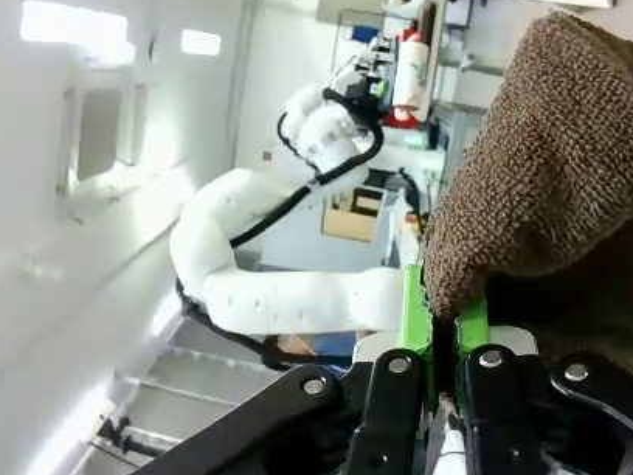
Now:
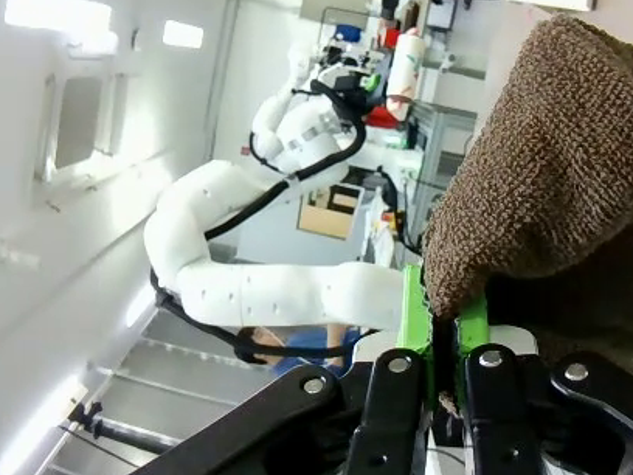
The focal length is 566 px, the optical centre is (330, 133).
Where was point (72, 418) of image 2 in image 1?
[100, 434]
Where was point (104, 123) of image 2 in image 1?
[125, 134]
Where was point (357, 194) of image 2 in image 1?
[380, 196]
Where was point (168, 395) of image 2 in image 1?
[197, 402]
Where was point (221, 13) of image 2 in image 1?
[237, 19]
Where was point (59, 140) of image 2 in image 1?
[81, 152]
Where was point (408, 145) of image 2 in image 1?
[430, 145]
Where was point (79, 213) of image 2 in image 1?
[103, 224]
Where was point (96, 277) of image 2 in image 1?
[122, 287]
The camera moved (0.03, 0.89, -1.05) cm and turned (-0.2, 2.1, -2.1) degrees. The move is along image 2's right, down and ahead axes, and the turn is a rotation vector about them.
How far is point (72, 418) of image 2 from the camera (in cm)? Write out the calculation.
Same point in image 1: (100, 434)
Lens distortion: too large to triangulate
Depth ≈ 59.2 cm
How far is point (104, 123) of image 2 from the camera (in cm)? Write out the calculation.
Same point in image 1: (125, 134)
Lens distortion: too large to triangulate
Depth ≈ 338.5 cm
